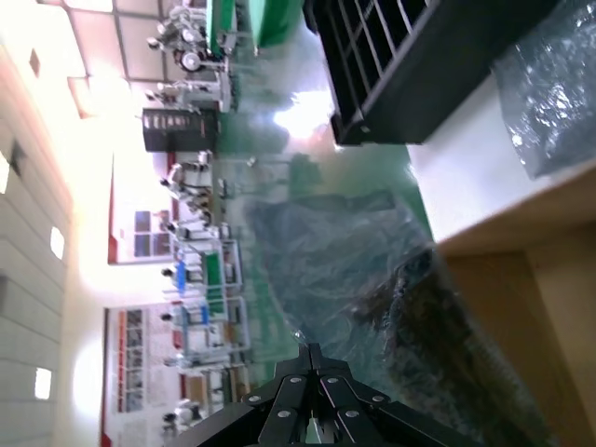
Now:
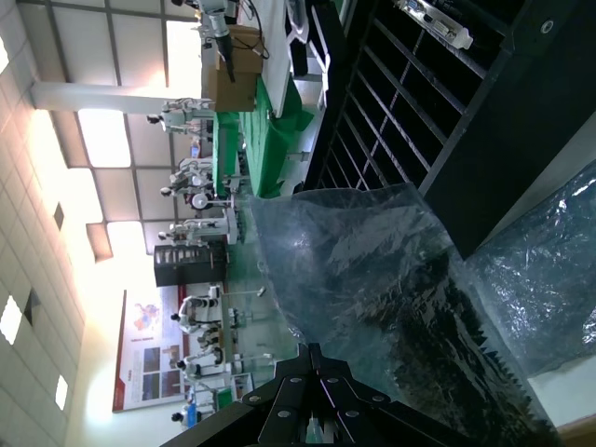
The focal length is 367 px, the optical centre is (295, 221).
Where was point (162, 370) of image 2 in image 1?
[153, 231]
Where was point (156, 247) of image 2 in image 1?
[145, 110]
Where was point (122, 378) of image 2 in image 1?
[114, 236]
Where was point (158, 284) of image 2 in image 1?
[147, 149]
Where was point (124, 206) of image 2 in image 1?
[107, 59]
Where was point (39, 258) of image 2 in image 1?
[18, 107]
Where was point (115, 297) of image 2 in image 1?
[102, 160]
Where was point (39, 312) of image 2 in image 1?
[26, 165]
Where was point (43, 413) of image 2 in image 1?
[42, 258]
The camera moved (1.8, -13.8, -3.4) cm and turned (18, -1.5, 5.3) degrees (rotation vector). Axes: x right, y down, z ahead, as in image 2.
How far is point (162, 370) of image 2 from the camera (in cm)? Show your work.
In image 1: (153, 231)
Lens distortion: small
Without the rotation = (153, 231) rotated by (-18, 1.5, -5.3) degrees = (162, 364)
Parallax in y = 364 - 370 = -6 px, too small to triangulate
Estimated depth ≈ 752.3 cm
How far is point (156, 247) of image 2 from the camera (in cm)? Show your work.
In image 1: (145, 110)
Lens distortion: small
Without the rotation = (145, 110) rotated by (-18, 1.5, -5.3) degrees = (158, 242)
Parallax in y = 242 - 247 = -5 px, too small to triangulate
Estimated depth ≈ 789.6 cm
